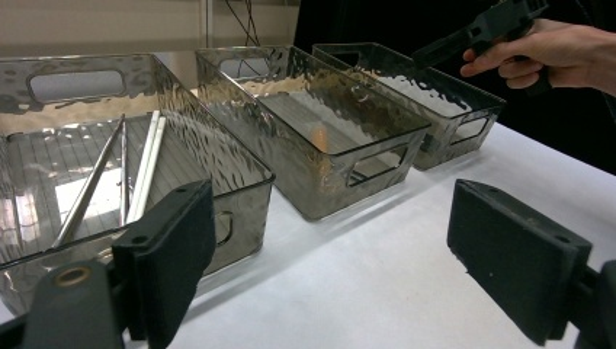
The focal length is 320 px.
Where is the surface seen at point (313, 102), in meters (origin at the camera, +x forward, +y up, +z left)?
(0.475, 0.109, -0.008)

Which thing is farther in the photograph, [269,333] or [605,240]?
[605,240]

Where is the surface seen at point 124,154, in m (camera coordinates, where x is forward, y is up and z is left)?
(0.319, 0.020, 0.187)

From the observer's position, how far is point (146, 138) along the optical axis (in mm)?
352

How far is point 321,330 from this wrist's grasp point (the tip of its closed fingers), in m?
0.141

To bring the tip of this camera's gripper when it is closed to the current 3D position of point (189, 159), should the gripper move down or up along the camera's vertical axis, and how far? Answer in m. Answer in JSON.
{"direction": "up", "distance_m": 0.024}

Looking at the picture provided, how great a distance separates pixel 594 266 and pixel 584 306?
342 millimetres

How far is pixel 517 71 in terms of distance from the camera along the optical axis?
0.359 metres

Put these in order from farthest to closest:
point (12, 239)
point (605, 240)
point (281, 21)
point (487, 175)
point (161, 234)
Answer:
point (281, 21)
point (487, 175)
point (605, 240)
point (12, 239)
point (161, 234)

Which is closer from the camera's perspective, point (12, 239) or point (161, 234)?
point (161, 234)

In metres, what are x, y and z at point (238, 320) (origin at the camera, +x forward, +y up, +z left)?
(0.210, -0.097, 0.046)

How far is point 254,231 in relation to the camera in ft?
0.778

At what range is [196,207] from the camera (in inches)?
3.16

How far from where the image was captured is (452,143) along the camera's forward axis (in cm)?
40.2

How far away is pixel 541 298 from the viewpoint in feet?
0.222

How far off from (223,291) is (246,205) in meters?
0.067

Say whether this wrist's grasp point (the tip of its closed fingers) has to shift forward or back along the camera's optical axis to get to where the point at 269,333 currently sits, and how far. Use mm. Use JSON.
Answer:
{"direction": "forward", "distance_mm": 93}

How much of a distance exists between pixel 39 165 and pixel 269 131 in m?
0.216

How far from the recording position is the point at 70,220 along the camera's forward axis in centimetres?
24.7

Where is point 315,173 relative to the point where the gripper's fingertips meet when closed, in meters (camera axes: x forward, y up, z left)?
(0.150, 0.008, 0.003)

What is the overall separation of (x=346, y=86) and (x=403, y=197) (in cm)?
16.4

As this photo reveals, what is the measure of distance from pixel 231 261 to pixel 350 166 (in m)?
0.125

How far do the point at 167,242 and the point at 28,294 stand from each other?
14.1cm

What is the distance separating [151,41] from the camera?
1.091 meters

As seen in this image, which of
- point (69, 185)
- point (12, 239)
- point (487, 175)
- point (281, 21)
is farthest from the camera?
point (281, 21)

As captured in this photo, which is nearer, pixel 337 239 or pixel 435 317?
pixel 435 317

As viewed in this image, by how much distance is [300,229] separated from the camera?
286 mm
